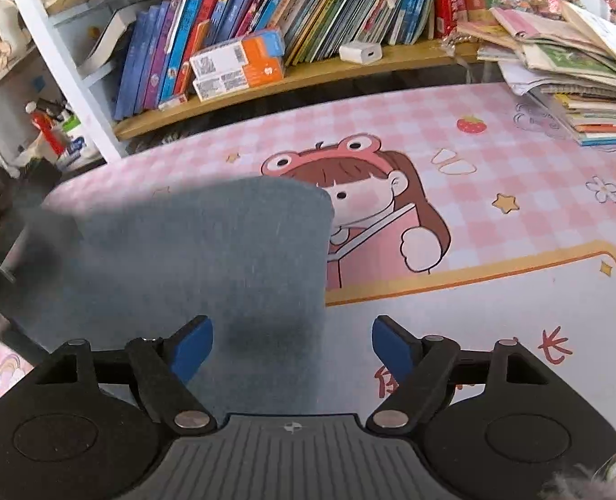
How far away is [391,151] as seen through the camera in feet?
1.15

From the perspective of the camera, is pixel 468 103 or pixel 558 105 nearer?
pixel 558 105

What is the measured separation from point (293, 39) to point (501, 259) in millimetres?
453

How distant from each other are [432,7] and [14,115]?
1.03 m

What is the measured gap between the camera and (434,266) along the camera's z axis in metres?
0.24

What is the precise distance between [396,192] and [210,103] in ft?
1.15

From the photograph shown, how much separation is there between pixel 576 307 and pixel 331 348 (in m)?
0.18

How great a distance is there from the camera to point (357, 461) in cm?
4.7

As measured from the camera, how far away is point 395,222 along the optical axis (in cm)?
28.1

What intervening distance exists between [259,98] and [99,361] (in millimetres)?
567

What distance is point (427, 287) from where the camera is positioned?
0.764 feet

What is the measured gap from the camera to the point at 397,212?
11.34 inches

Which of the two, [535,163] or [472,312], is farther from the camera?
[535,163]

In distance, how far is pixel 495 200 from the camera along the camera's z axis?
0.27 metres

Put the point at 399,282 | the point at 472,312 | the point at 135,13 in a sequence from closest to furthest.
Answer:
the point at 472,312 < the point at 399,282 < the point at 135,13

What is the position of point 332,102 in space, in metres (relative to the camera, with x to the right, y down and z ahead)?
(0.038, -0.218, 0.465)

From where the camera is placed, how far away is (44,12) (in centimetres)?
31.6

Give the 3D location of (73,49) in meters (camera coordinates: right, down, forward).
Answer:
(-0.435, -0.376, 0.435)

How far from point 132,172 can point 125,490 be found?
1.783 ft

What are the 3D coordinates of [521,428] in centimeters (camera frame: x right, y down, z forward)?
(4.1, 3.4, 4.8)

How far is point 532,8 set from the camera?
0.34m

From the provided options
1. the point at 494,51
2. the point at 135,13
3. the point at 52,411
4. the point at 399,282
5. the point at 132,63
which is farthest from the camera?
the point at 132,63

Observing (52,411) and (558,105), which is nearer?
(52,411)
